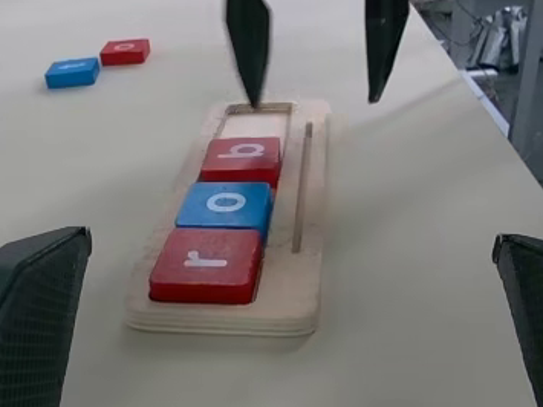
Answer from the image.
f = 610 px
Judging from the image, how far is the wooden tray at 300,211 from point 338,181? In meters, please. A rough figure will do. They're about 0.04 m apart.
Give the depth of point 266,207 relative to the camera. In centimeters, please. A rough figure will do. 21 cm.
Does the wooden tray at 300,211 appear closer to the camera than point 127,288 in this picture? no
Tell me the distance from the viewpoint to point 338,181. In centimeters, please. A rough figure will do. It's 25 cm away.
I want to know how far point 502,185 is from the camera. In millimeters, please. 238 mm from the camera.
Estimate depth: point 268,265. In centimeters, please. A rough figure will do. The camera is 19 cm from point 268,265.
